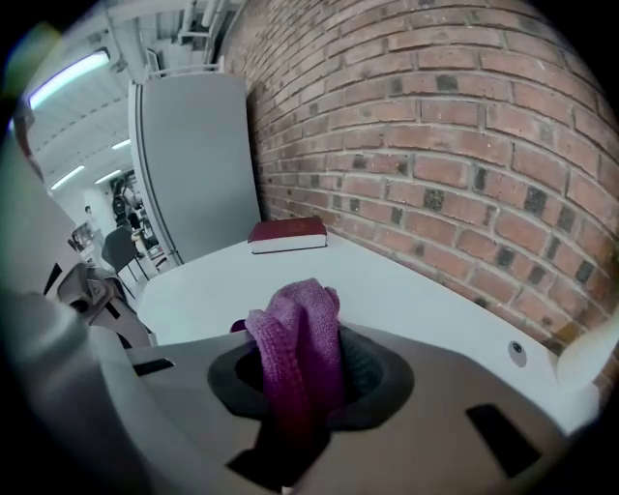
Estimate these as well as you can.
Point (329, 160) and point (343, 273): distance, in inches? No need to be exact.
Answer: 13 inches
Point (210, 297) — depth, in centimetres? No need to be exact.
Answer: 27 centimetres
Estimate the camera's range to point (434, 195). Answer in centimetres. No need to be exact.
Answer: 23 centimetres
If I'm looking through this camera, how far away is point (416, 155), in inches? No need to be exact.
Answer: 9 inches
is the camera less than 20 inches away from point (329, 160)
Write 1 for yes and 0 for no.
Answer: 1
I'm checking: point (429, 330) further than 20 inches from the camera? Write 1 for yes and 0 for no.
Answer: 0
